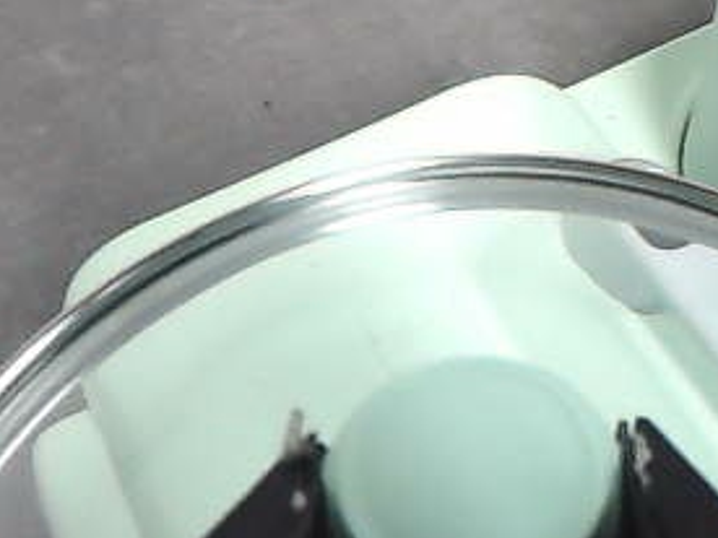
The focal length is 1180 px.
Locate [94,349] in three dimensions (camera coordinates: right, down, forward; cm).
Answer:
(-3.7, 1.1, 17.3)

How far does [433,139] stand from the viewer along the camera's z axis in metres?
0.35

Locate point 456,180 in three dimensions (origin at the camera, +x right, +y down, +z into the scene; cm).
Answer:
(1.5, -1.4, 18.6)

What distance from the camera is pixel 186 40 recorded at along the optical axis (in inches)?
19.14

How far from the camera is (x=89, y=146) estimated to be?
0.46 m

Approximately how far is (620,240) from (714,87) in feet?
0.21

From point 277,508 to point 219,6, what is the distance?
41.5 centimetres

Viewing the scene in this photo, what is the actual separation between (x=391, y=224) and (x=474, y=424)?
0.262 ft

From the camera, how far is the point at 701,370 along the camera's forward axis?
305 mm

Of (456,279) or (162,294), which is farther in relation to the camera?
(456,279)

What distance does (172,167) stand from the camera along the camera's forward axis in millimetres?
455

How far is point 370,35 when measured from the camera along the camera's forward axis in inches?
19.03

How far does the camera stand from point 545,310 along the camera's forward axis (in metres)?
0.32

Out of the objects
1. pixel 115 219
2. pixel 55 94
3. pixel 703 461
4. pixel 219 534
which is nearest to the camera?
pixel 219 534

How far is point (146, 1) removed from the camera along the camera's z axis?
19.61 inches

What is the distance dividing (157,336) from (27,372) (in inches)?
5.91
